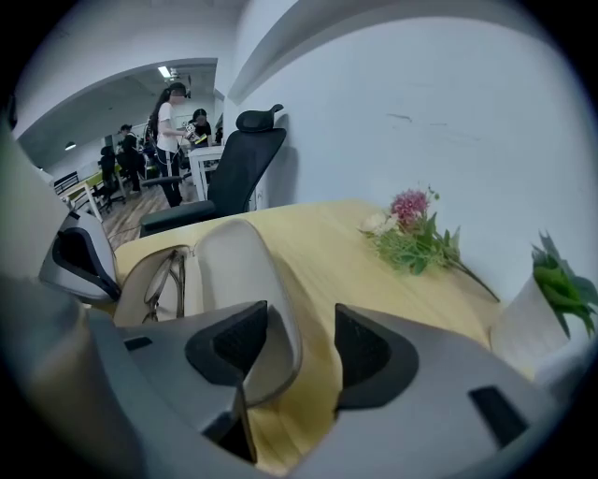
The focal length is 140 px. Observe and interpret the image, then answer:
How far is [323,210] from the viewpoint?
0.989 feet

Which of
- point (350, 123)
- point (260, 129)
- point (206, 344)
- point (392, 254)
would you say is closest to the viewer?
point (206, 344)

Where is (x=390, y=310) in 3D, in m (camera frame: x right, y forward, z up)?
(0.097, 0.131, -0.080)

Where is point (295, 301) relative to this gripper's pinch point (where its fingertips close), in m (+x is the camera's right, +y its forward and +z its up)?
(0.001, 0.029, -0.012)

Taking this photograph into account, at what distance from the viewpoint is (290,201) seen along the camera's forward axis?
31.80 inches

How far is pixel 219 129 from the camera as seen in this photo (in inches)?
103.39

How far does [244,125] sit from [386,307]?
99.7cm

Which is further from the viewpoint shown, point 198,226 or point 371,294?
point 198,226

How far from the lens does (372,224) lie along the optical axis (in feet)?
0.703

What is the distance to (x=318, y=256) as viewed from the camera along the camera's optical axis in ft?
0.620

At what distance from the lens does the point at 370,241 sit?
0.226 m

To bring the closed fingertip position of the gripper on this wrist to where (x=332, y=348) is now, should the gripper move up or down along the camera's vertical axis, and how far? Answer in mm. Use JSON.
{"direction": "down", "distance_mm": 42}

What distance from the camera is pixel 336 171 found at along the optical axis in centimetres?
47.6

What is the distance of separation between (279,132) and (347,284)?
0.692m

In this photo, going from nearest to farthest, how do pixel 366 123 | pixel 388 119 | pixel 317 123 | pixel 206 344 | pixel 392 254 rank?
pixel 206 344 < pixel 392 254 < pixel 388 119 < pixel 366 123 < pixel 317 123

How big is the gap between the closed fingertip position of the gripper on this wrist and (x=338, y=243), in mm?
134

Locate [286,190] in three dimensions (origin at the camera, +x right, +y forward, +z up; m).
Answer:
(-0.092, 0.815, 0.280)

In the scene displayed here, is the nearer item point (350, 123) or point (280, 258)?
point (280, 258)

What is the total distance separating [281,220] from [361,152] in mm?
335

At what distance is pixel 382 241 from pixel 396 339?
160 millimetres

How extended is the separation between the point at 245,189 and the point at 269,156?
19.9 cm

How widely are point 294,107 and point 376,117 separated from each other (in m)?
0.465

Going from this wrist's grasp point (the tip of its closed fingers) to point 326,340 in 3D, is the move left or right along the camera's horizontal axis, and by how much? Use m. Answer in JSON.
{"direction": "right", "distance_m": 0.029}

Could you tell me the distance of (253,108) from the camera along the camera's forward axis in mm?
963

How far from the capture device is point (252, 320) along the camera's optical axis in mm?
74

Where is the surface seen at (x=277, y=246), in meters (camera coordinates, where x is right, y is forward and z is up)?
(-0.034, 0.197, -0.013)

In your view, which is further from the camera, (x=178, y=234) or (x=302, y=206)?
(x=302, y=206)
